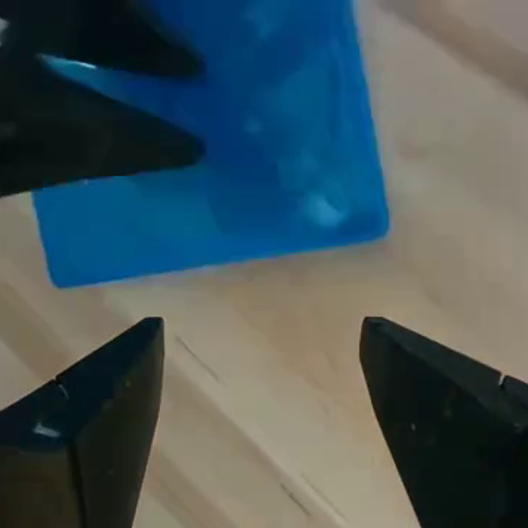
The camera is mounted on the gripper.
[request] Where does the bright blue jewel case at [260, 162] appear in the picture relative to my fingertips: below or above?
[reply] above
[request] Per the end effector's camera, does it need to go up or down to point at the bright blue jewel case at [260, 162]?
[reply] up
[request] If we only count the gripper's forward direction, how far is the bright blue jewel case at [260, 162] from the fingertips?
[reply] 10.3 centimeters
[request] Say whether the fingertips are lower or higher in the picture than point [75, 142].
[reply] lower
